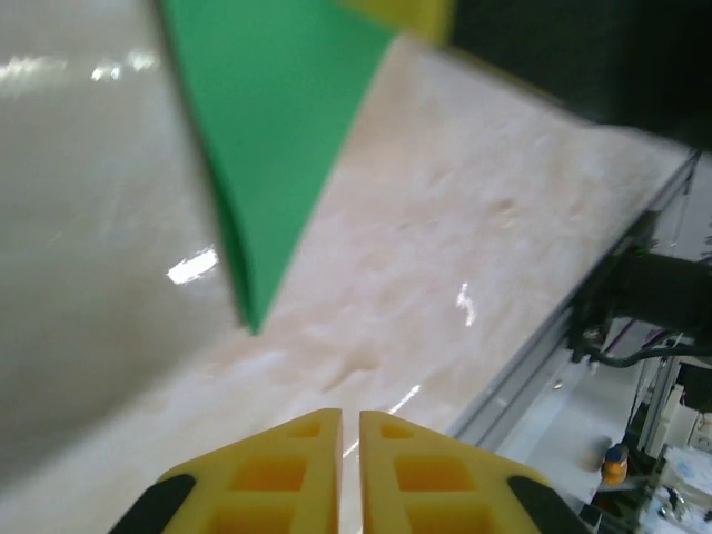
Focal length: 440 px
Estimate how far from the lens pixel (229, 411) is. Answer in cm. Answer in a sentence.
Pixel (229, 411) sits about 12.0 cm away.
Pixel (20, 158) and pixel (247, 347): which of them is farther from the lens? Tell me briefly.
pixel (247, 347)
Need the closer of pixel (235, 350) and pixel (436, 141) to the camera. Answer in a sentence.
Pixel (235, 350) is nearer the lens.
